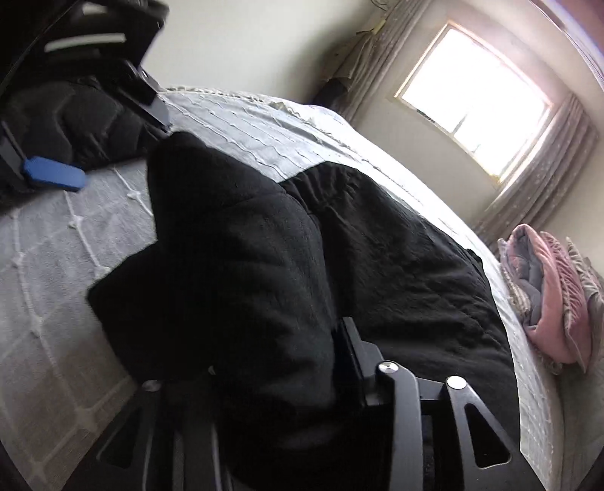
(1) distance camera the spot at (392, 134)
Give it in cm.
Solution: 207
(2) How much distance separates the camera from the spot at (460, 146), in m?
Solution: 1.81
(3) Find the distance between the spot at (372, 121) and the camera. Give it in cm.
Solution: 207
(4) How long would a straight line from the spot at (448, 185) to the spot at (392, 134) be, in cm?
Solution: 81
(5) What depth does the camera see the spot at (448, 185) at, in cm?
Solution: 205
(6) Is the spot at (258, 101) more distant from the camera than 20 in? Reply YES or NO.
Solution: YES
